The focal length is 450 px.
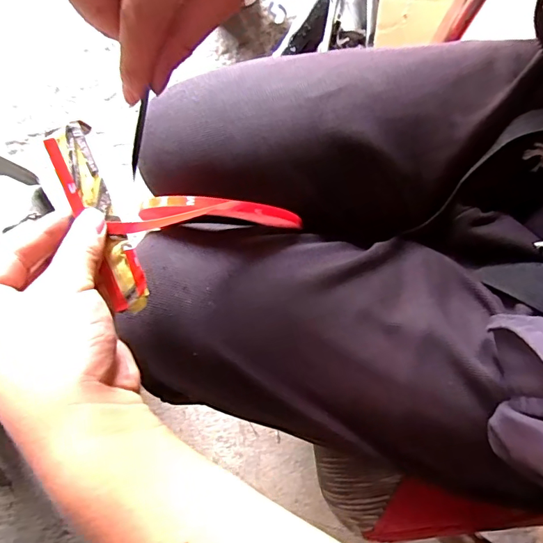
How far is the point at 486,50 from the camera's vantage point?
1.164 ft

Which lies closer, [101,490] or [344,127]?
[101,490]

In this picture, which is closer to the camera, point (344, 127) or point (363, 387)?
point (363, 387)

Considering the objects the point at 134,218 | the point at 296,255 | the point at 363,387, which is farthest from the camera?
the point at 134,218

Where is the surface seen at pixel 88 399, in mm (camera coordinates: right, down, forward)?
(-80, 56, 197)

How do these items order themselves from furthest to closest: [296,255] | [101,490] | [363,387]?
1. [296,255]
2. [363,387]
3. [101,490]

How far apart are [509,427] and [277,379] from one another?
0.137 m

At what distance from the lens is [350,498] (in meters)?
0.439

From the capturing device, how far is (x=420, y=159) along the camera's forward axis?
33.2cm

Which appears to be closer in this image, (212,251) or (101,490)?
(101,490)

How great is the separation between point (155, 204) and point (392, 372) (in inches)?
7.89

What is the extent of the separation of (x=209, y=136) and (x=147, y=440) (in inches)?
8.71

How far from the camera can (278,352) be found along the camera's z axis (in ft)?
0.988

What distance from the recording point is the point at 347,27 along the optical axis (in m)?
0.942

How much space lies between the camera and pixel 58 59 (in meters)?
0.968

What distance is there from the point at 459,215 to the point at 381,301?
0.090m

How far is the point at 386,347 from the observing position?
0.299 metres

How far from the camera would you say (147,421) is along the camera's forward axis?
0.219 meters

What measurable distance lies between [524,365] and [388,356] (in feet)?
0.312

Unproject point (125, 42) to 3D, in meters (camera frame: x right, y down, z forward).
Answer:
(-0.070, -0.109, 0.215)

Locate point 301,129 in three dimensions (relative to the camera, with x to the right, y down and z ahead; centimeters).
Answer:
(2.2, -10.5, 33.4)

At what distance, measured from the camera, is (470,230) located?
12.90 inches

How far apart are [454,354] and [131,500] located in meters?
0.216
